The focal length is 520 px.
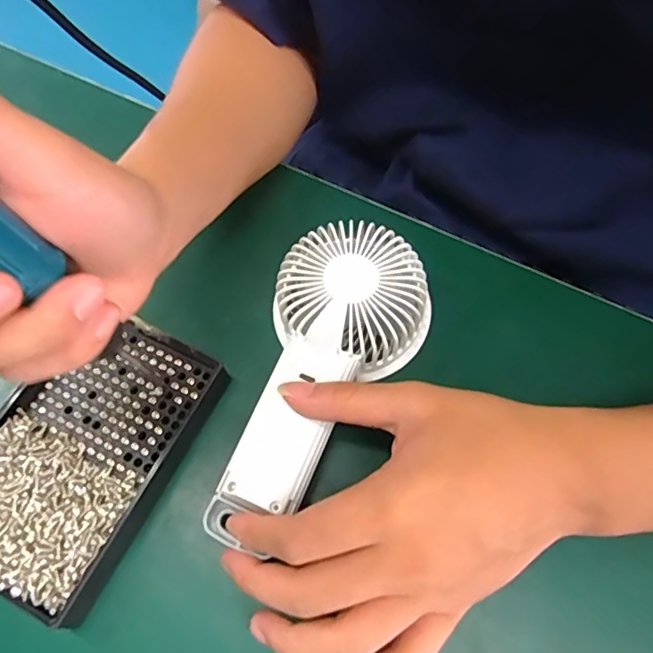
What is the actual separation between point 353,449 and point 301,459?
0.04m

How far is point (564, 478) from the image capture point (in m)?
0.21

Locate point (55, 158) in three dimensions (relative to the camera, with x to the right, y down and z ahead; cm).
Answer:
(-8.6, -5.3, 16.7)

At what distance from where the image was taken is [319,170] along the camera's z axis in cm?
42.3

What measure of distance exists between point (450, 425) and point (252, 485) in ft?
0.31

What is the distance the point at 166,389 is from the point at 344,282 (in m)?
0.11

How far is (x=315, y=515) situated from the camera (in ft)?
0.70

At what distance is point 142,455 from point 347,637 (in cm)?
12.9

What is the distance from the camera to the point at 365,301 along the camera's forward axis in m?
0.27

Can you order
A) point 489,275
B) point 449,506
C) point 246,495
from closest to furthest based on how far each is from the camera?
point 449,506 < point 246,495 < point 489,275

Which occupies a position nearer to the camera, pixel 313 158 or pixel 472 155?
pixel 472 155

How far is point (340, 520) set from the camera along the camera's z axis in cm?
20.7

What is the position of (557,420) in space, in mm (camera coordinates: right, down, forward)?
(100, 41, 227)

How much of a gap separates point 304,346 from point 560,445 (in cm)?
12.6

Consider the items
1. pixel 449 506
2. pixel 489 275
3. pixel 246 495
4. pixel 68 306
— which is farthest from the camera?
pixel 489 275

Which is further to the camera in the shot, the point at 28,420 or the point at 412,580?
the point at 28,420

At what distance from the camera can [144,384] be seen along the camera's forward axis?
0.921ft

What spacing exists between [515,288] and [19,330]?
265mm

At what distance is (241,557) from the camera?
0.24 m

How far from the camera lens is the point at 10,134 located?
15.4cm

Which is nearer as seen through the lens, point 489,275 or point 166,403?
point 166,403

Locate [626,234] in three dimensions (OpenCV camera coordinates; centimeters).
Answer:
(18.5, -5.7, 32.3)

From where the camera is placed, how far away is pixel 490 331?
1.024 ft
